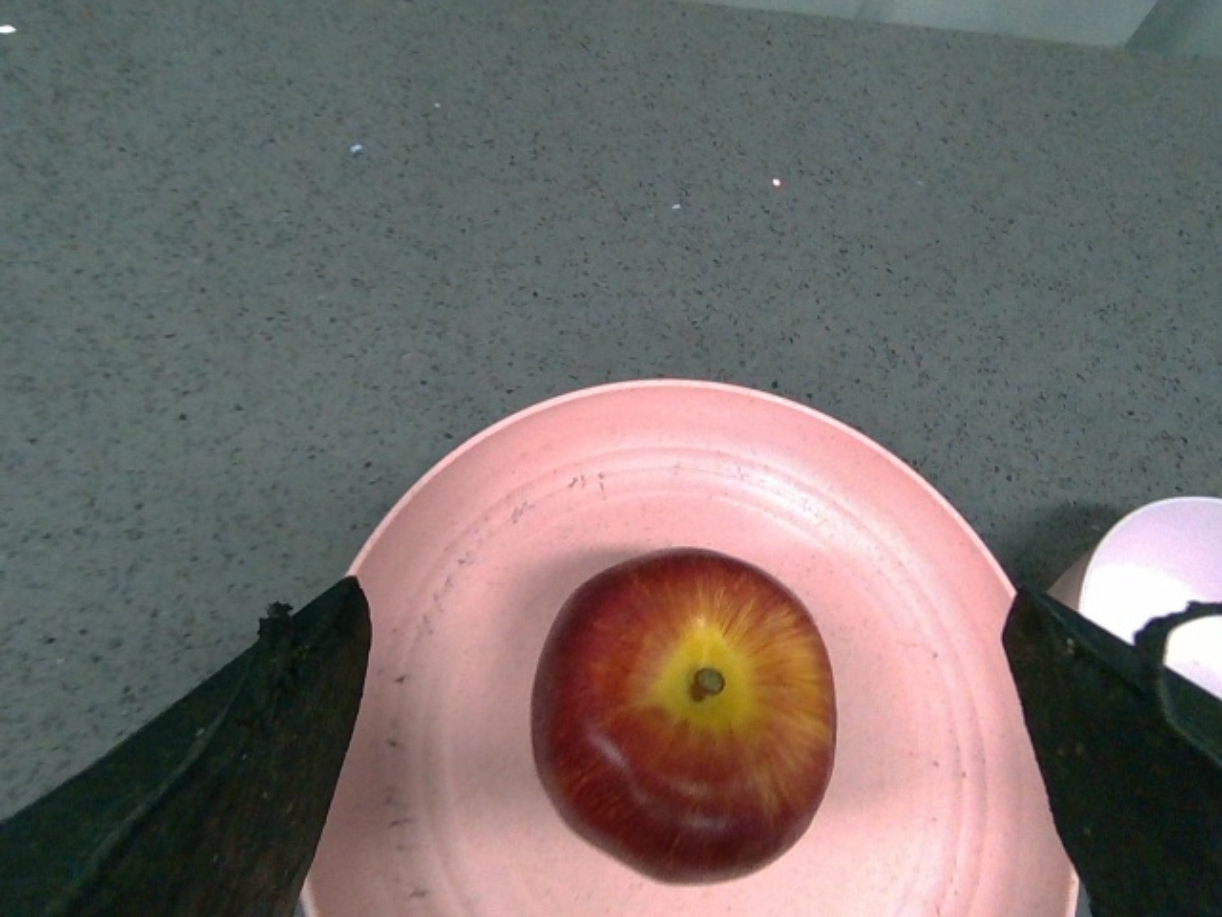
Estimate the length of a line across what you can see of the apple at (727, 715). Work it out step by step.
True size ≈ 7.1 cm
Opposite edges: (531, 715), (835, 715)
Apparent size = 835 - 531 = 304 px
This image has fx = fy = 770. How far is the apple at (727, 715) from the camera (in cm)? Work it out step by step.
Distance from the camera = focal length * true size / apparent size = 770 * 7.1 / 304 = 18.0 cm
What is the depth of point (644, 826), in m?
0.16
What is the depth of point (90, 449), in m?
0.25
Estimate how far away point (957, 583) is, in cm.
25.3
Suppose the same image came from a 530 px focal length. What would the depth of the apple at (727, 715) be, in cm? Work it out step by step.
Distance from the camera = focal length * true size / apparent size = 530 * 7.1 / 304 = 12.4 cm
